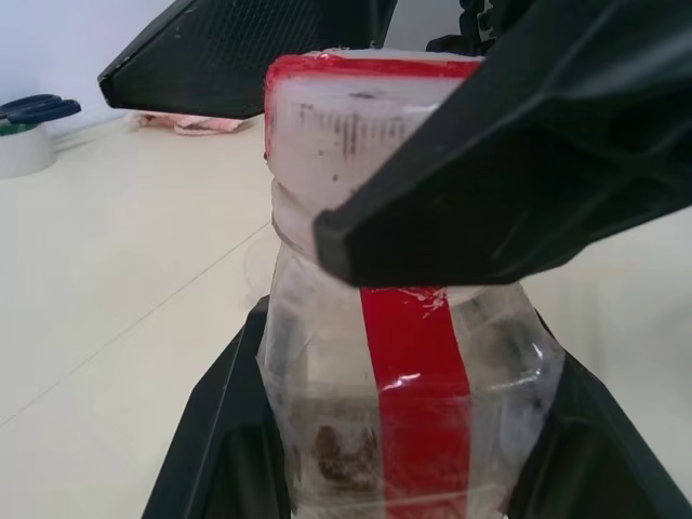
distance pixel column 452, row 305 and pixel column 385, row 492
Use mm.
28mm

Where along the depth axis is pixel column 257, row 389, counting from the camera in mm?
63mm

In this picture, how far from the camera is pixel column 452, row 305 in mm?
63mm

